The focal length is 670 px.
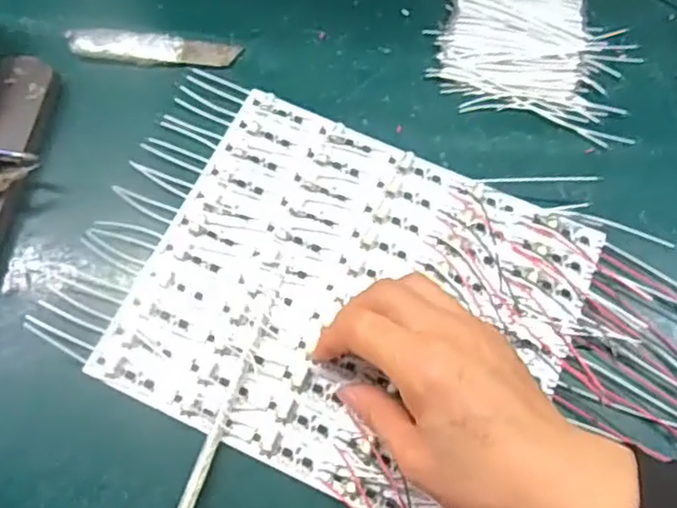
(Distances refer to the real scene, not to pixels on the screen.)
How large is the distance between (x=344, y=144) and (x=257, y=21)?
0.354 ft

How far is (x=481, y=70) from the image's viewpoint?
1.397ft

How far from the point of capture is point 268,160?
0.399 meters

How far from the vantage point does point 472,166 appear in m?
0.407

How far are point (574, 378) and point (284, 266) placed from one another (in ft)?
0.551

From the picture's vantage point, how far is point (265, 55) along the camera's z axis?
428 mm

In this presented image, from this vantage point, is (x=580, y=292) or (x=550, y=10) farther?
(x=550, y=10)

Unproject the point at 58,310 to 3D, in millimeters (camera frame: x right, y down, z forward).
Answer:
(-152, 31, 359)

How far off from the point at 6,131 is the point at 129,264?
0.351 feet

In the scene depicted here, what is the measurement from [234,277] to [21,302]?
11.6 cm

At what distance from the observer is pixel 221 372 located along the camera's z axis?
351mm

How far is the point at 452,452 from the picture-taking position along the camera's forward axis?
28.0 centimetres

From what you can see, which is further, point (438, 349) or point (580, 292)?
point (580, 292)

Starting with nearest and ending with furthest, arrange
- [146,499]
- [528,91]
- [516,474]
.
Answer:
[516,474]
[146,499]
[528,91]

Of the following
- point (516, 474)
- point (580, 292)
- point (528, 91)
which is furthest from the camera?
point (528, 91)

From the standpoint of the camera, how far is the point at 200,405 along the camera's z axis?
0.344 m

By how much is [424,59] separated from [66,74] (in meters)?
0.228

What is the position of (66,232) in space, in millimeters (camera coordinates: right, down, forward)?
(-156, -13, 379)

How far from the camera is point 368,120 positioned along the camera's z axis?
41.6 cm

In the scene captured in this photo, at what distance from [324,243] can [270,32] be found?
6.02 inches

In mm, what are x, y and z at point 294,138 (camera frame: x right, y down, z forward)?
(-27, -70, 405)

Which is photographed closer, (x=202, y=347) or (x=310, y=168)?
(x=202, y=347)

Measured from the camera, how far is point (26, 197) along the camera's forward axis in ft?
1.267
